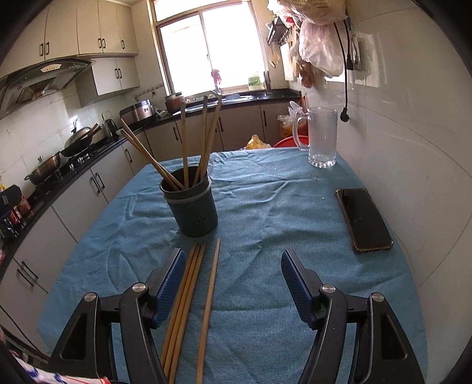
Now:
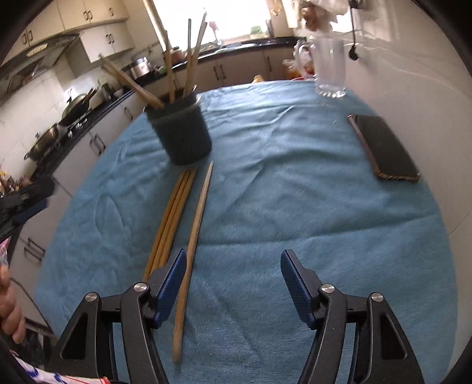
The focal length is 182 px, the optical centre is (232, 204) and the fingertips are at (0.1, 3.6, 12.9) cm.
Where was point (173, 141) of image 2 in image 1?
[185, 217]
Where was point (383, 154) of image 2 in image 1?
[362, 227]
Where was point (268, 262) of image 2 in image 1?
[266, 323]
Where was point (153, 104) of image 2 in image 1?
[170, 184]
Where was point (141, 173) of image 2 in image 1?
[153, 237]
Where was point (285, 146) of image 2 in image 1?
[280, 227]
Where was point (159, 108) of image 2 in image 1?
[176, 191]
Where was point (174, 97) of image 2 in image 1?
[188, 180]
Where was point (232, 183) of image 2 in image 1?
[237, 259]
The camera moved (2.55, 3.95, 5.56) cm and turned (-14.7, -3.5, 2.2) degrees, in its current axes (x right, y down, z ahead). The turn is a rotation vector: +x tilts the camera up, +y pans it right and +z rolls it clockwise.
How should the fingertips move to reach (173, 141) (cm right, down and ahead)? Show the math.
Match in image 1: (185, 217)
Lens distortion: too large to triangulate
Depth by eye ≈ 23.3 cm
Right of the camera ≈ -8.3 cm
Down from the camera ≈ -8.7 cm
From the fingertips = (right, down, depth) - fingertips = (-8.3, -8.7, 23.3) - (0.1, 3.6, 12.9) = (-8.4, -12.3, 10.4) cm
Would closing now pinch that exact spot? no
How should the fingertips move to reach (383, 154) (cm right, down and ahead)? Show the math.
Match in image 1: (362, 227)
Lens distortion: too large to triangulate
Depth by eye ≈ 17.8 cm
Right of the camera ≈ 20.9 cm
Down from the camera ≈ -6.9 cm
From the fingertips = (right, down, depth) - fingertips = (20.9, -6.9, 17.8) - (0.1, 3.6, 12.9) = (20.8, -10.5, 4.9) cm
Would closing now pinch that exact spot? no
